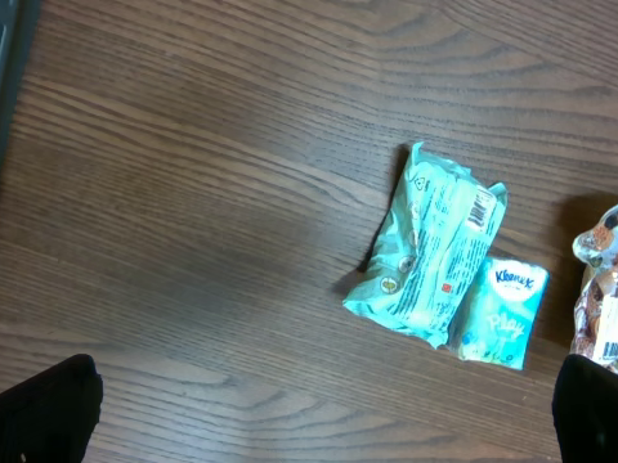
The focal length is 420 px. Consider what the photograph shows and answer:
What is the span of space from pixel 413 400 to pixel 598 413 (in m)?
0.269

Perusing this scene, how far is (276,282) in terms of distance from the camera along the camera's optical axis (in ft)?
0.979

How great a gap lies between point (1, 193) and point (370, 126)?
0.251m

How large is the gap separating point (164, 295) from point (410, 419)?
209mm

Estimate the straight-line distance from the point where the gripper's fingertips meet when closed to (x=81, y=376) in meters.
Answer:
0.047

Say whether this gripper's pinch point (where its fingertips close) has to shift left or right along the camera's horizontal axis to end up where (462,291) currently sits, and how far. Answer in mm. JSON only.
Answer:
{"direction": "right", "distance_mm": 103}

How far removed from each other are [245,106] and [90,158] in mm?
109

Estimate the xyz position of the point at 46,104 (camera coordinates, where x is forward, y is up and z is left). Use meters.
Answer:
(0.269, 0.083, 0.171)

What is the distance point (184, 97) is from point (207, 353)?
0.588ft

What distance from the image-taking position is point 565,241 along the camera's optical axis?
31.3cm

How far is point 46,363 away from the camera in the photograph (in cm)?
29.3

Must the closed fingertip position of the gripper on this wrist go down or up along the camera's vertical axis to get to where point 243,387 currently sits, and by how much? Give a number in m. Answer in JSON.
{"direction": "down", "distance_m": 0.082}

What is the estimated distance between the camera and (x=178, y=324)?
0.297 m

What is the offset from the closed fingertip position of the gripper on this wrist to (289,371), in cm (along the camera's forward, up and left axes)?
(21.4, -6.9, 1.3)

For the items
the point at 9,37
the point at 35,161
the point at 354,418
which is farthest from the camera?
the point at 354,418

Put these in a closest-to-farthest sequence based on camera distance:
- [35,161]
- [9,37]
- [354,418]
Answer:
[9,37], [35,161], [354,418]

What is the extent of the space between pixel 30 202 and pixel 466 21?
12.59 inches

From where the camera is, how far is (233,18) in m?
0.272

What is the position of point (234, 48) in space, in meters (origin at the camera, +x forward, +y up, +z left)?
(0.275, 0.121, 0.049)

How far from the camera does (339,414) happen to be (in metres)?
0.317

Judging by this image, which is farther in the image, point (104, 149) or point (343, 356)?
point (343, 356)

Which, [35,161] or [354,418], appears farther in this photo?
[354,418]

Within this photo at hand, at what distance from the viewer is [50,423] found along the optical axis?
7.8 cm

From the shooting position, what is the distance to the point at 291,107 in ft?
0.928

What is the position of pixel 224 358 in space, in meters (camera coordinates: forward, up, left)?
(0.303, -0.092, 0.061)

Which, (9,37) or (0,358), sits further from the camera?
(0,358)

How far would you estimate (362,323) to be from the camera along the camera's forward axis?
0.308 m
